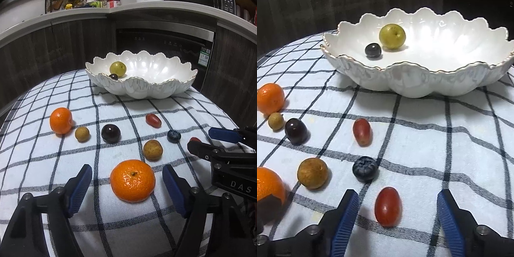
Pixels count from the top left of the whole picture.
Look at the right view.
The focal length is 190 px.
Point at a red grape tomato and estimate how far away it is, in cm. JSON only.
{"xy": [387, 206], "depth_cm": 12.5}
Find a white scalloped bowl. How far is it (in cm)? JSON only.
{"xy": [425, 78], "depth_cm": 16.0}
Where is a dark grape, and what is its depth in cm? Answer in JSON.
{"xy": [372, 50], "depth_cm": 27.8}
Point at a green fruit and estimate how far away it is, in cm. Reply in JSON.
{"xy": [392, 36], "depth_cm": 28.6}
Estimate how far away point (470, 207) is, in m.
0.130
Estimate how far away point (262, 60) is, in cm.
36.3
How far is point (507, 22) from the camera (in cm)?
37.8
